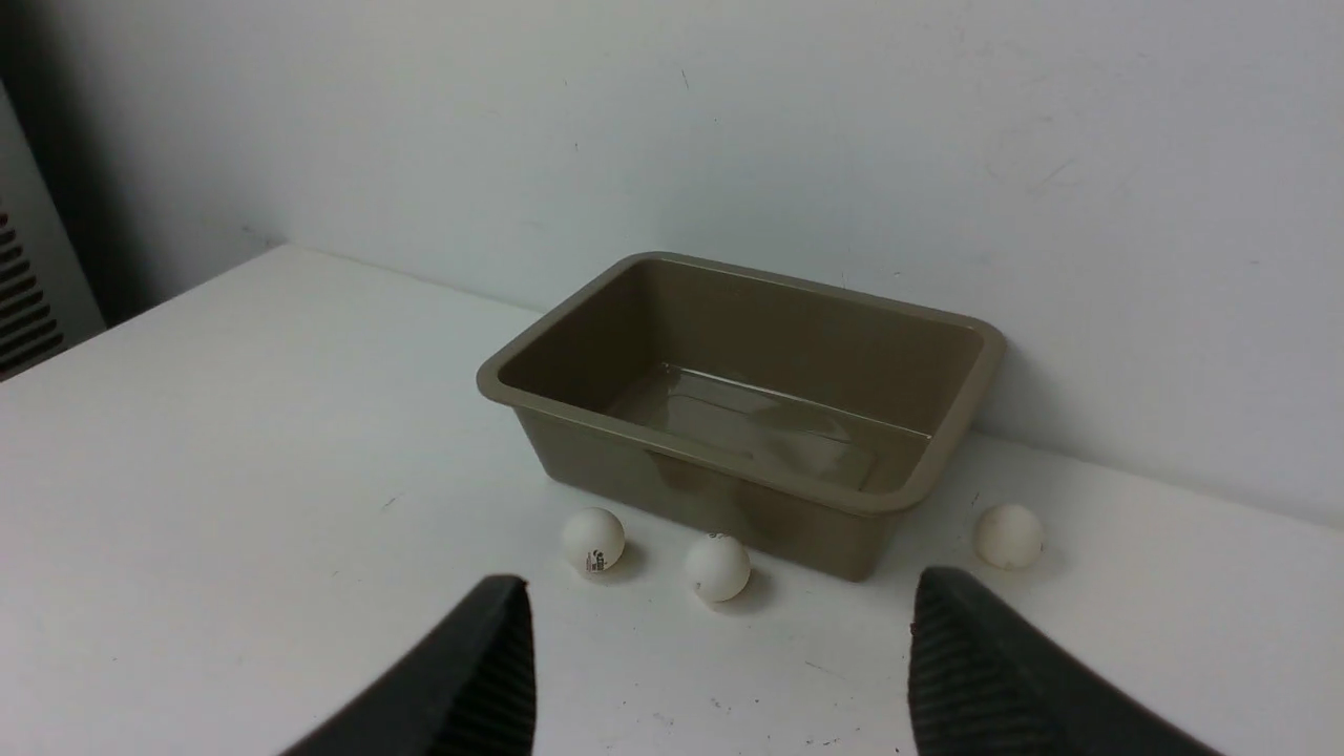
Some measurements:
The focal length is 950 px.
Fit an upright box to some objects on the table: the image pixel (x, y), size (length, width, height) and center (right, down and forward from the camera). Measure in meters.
white ball: [717, 566]; [0.036, 0.021, 0.038]; [0.027, 0.118, 0.561] m
white ball: [592, 539]; [0.035, 0.024, 0.035]; [-0.048, 0.106, 0.589] m

